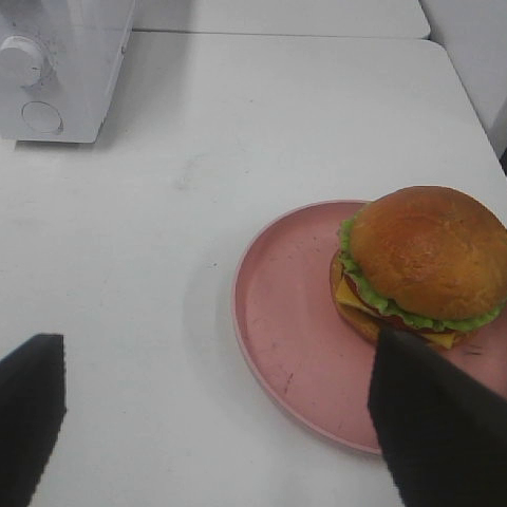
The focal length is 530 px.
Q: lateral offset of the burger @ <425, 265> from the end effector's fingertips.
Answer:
128 mm right
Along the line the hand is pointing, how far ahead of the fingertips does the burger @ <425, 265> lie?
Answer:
About 187 mm
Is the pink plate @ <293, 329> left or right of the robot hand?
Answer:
Right
